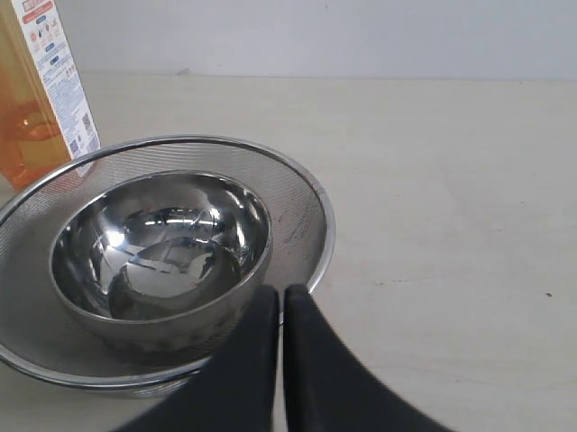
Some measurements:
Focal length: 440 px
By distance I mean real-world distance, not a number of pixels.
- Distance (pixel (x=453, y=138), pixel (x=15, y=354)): 0.457 meters
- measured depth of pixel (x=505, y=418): 0.256 meters
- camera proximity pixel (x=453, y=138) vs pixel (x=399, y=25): pixel (x=453, y=138)
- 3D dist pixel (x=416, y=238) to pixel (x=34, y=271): 0.291 meters
